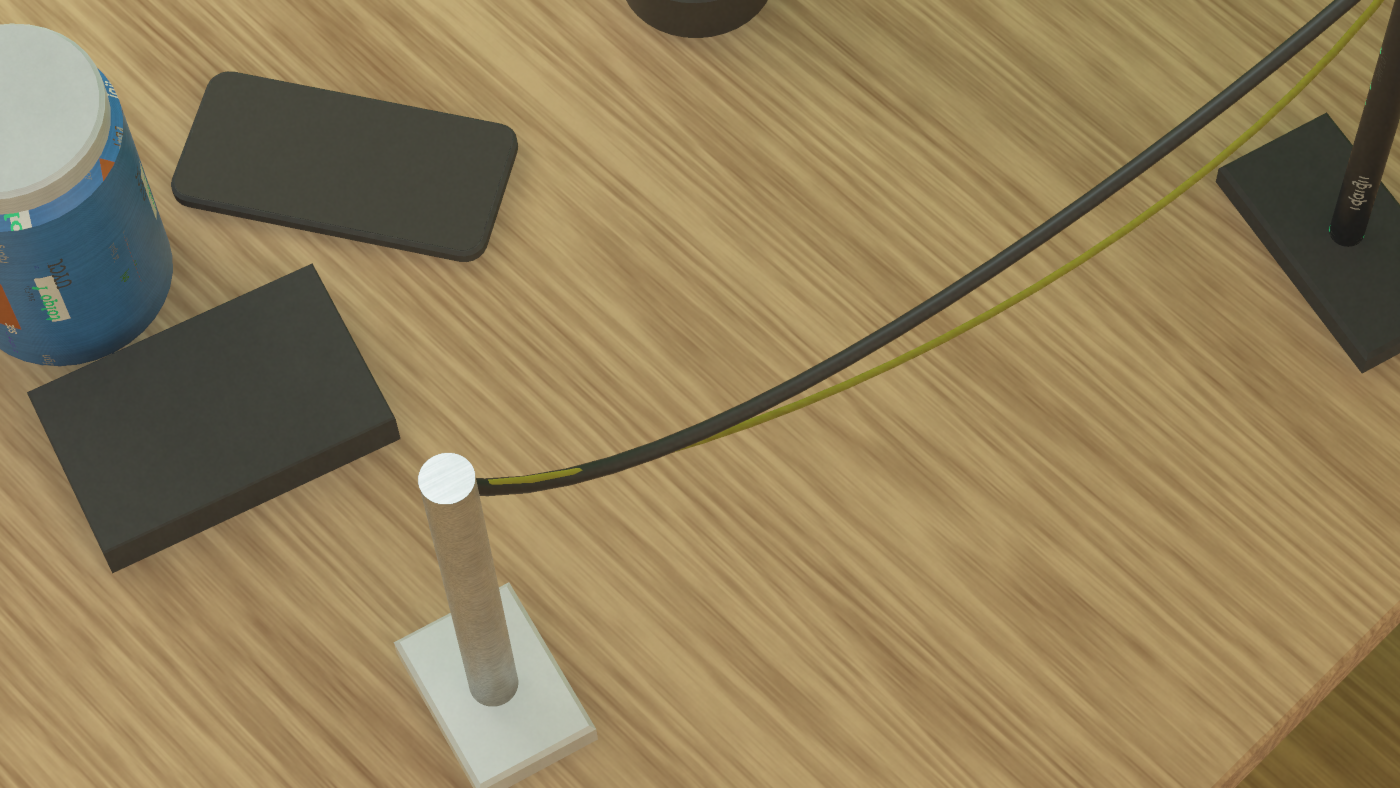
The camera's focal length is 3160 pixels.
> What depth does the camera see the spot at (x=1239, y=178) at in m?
I'd say 1.34 metres.
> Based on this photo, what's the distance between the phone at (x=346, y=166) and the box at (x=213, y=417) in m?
Approximately 0.14 metres.
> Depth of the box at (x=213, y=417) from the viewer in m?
1.30 metres or so.
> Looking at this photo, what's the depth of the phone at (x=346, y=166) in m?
Roughly 1.37 metres from the viewpoint.
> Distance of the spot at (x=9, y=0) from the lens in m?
Roughly 1.42 metres.
